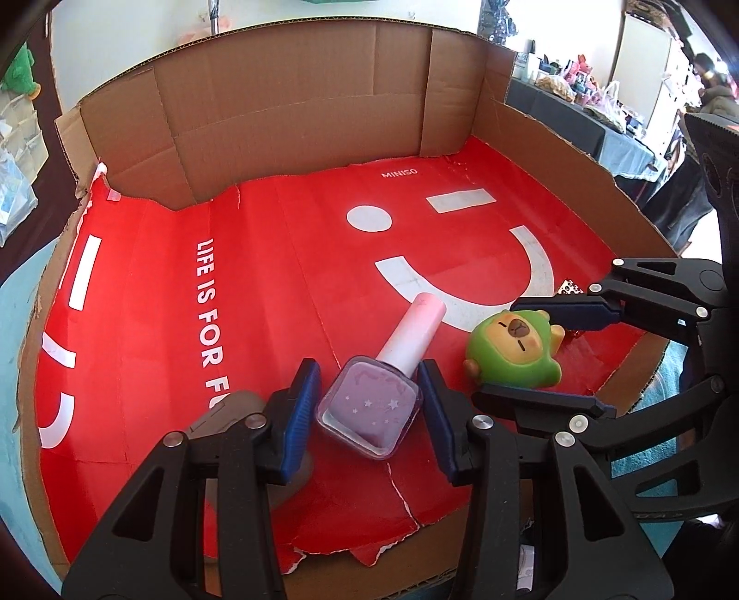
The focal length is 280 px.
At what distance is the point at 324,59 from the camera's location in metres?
0.156

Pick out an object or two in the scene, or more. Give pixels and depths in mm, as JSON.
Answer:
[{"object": "red sheet", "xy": [287, 240], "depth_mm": 177}, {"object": "low cardboard box", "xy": [296, 106], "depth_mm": 181}, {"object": "purple square bottle", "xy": [370, 409], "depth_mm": 100}]

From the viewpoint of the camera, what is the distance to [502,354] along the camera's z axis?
10.4 centimetres

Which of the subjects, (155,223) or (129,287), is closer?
(129,287)

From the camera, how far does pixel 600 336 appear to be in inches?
5.61

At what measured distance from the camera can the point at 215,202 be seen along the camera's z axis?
0.670 ft

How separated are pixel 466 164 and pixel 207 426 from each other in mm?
302

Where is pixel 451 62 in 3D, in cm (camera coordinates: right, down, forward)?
(7.5, -20.7, 18.2)

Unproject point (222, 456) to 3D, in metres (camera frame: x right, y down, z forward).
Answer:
(-0.039, 0.043, 0.060)

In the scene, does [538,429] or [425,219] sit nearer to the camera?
[538,429]

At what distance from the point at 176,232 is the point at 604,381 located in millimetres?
313

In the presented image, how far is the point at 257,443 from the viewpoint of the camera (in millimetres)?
69

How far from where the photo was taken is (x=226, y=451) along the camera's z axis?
62 mm

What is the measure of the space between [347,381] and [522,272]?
144mm

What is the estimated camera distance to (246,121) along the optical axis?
0.173 meters

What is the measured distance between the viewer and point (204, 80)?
0.431 ft

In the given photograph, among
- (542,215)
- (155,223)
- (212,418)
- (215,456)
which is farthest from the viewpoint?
(542,215)

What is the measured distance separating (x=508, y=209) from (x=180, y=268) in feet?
0.863
